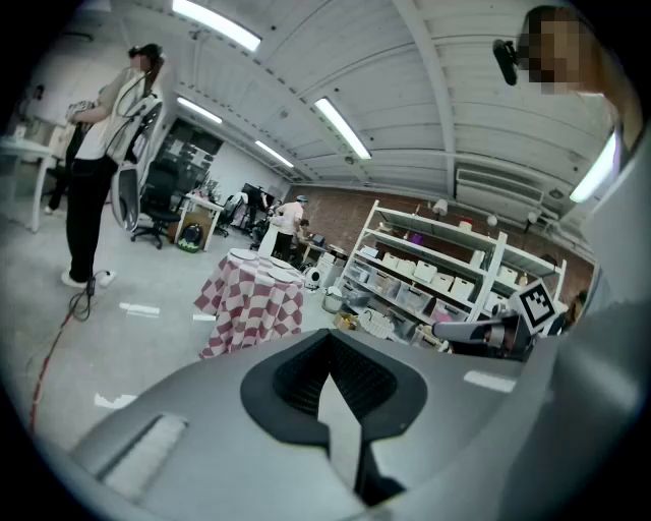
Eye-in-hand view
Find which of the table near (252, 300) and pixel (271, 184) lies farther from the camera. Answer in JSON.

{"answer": "pixel (271, 184)"}

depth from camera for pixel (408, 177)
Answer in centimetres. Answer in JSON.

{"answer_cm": 279}

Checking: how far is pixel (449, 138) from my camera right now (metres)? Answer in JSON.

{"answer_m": 1.25}

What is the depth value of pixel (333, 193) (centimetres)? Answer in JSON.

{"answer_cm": 428}

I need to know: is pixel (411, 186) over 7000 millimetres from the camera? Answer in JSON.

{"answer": false}

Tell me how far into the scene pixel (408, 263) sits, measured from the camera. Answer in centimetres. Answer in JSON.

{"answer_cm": 207}

